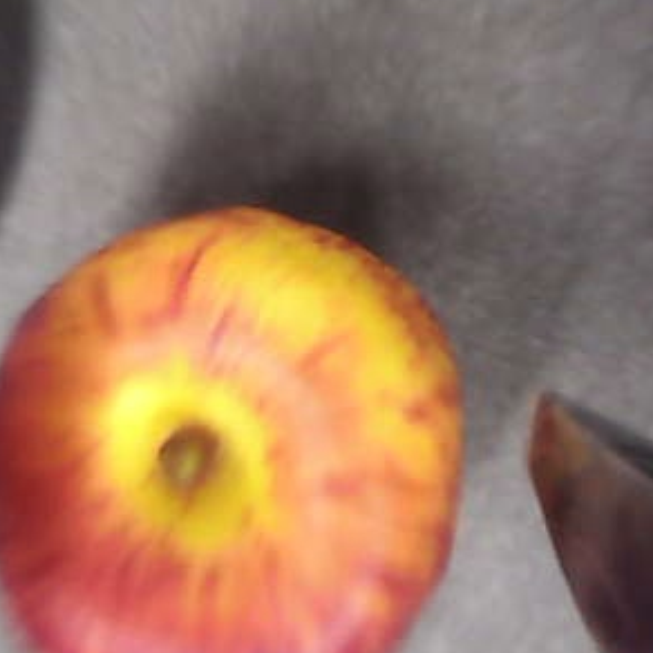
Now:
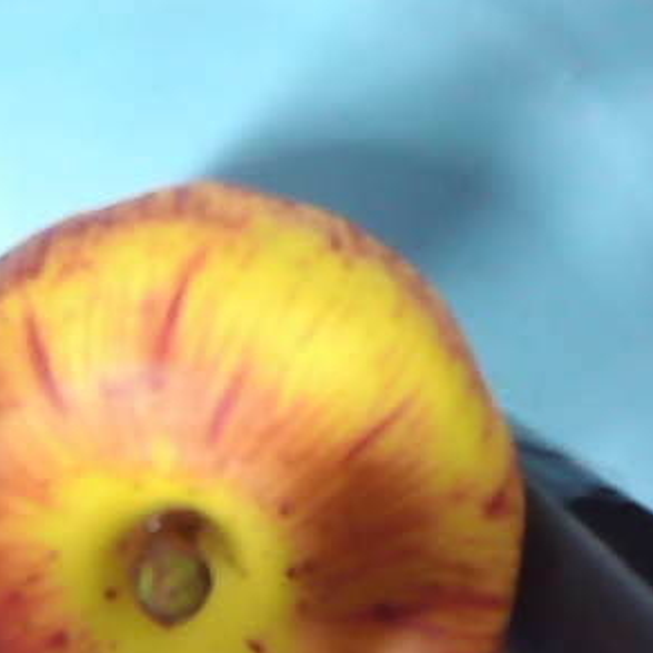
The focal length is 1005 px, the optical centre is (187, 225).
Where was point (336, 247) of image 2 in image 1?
moved
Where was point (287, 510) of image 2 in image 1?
moved
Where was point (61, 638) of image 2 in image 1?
moved
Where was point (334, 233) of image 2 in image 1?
moved
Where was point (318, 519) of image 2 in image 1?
moved
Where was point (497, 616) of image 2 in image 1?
on the gripper
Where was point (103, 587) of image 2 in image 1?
moved
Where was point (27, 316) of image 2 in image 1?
moved
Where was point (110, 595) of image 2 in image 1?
moved
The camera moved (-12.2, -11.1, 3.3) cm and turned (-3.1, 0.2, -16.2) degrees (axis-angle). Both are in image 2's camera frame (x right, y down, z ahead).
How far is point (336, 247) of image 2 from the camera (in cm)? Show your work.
Same point in image 1: it moved, so can't triangulate
Depth by eye ~ 9.5 cm
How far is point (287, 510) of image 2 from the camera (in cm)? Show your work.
Same point in image 1: it moved, so can't triangulate
Depth by eye ~ 8.7 cm
